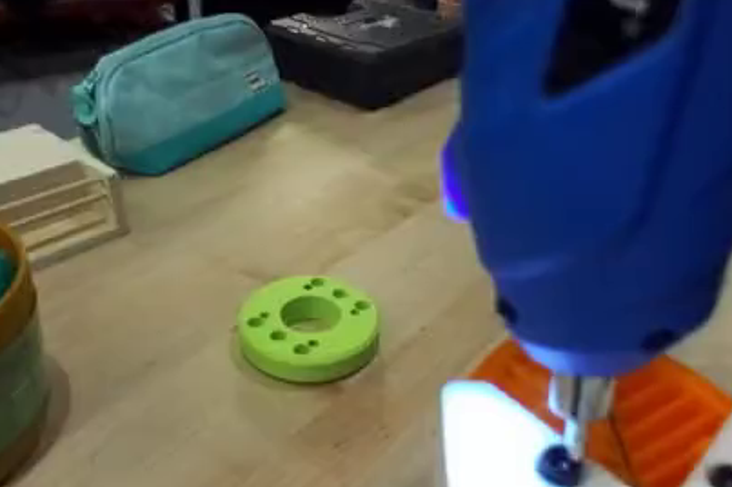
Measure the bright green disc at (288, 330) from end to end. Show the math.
Physical span ≈ 8.6 cm
Endpoints: (237, 330), (378, 330)
Span in the image = 378 - 237 = 141 px
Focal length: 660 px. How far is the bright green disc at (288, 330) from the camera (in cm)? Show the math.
Distance from the camera = focal length * physical span / span in the image = 660 * 8.6 / 141 = 40.3 cm
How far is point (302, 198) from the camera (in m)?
0.575
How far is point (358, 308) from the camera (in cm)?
43.5
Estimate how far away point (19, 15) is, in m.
1.253
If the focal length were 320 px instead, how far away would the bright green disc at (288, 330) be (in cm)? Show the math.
Distance from the camera = focal length * physical span / span in the image = 320 * 8.6 / 141 = 19.5 cm
